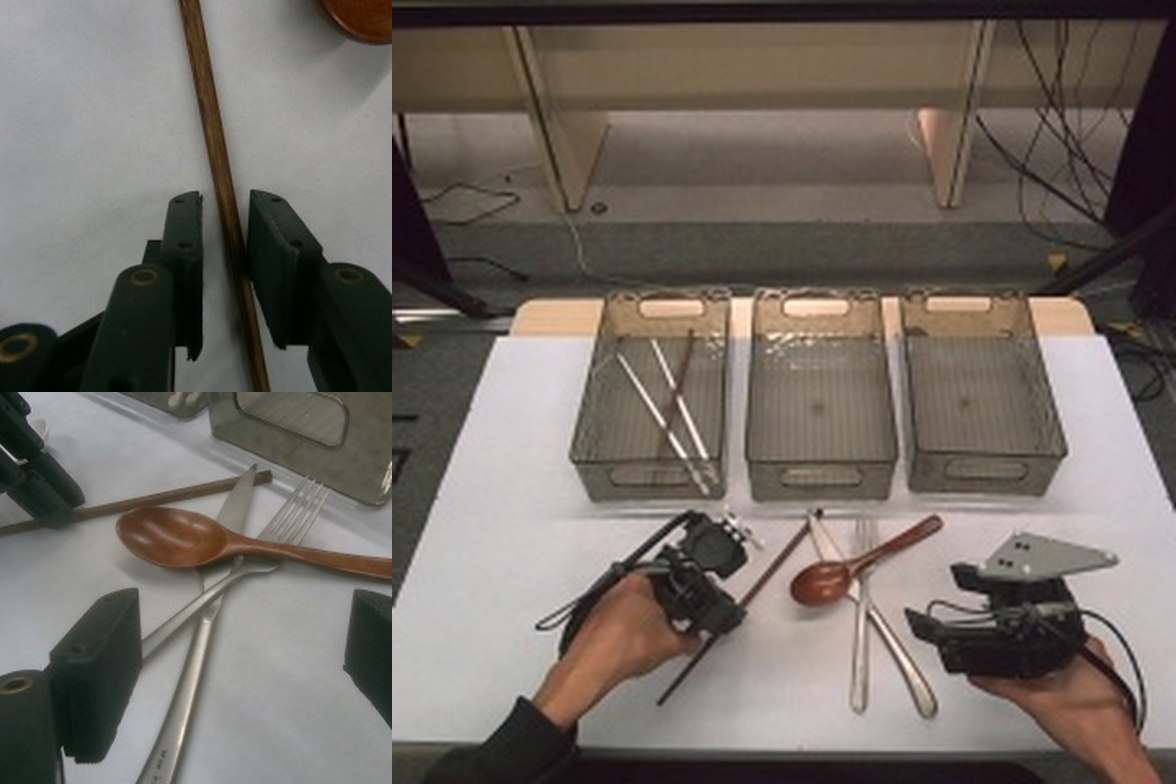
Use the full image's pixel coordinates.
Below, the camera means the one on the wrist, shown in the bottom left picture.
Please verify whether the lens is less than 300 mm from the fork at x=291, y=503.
Yes

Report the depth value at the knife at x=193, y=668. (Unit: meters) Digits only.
0.178

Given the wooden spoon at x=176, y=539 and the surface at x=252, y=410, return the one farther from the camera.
surface at x=252, y=410

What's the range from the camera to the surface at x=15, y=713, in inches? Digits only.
2.3

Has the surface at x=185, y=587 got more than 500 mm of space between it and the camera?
No

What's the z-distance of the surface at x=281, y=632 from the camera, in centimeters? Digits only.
18.6

